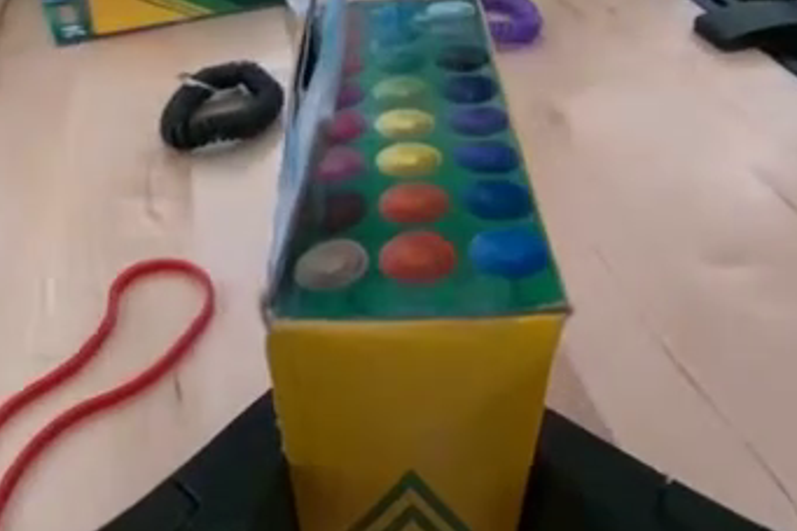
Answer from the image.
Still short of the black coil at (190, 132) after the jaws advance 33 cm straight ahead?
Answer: No
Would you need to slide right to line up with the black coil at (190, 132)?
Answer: No
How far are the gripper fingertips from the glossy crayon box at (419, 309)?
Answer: 4.6 cm
